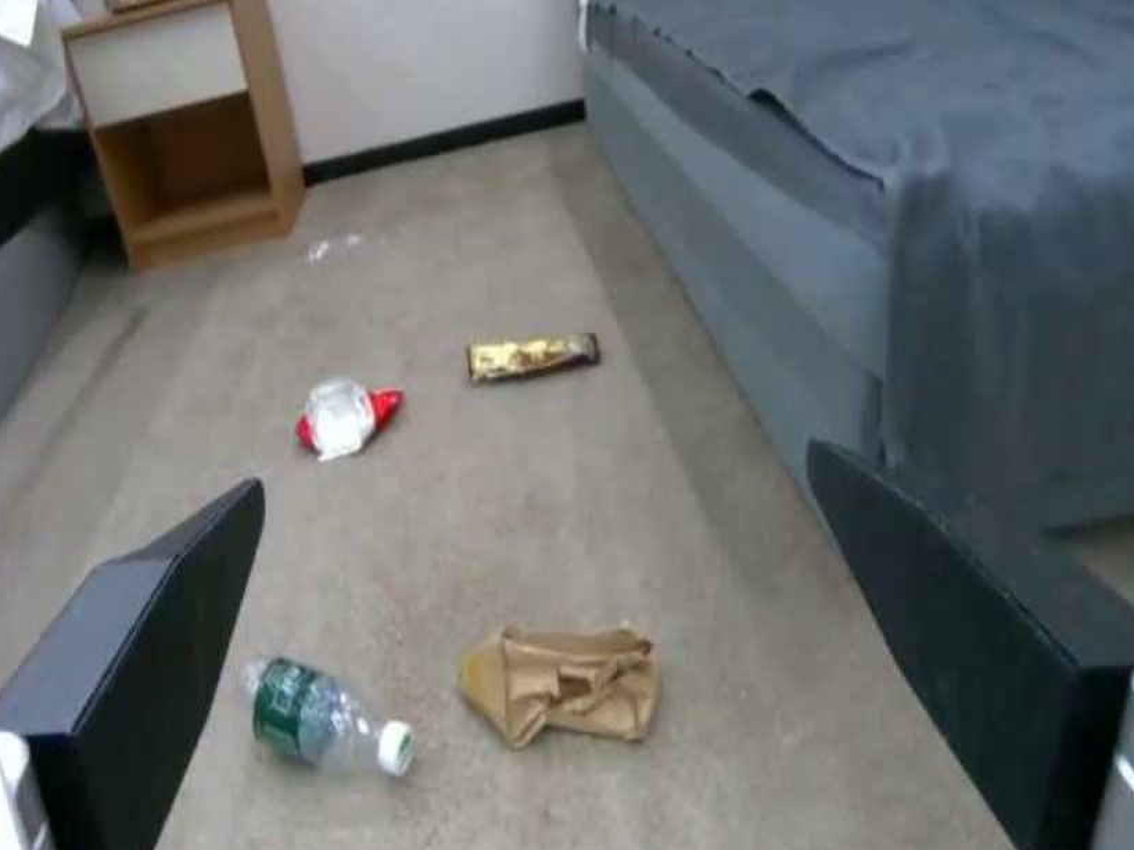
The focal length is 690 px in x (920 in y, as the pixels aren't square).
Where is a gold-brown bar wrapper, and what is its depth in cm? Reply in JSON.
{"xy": [499, 359], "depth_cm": 105.8}
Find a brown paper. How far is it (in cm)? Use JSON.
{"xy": [592, 682], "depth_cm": 59.7}
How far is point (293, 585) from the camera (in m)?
0.807
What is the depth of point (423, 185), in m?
1.801
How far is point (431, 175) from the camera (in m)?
1.865
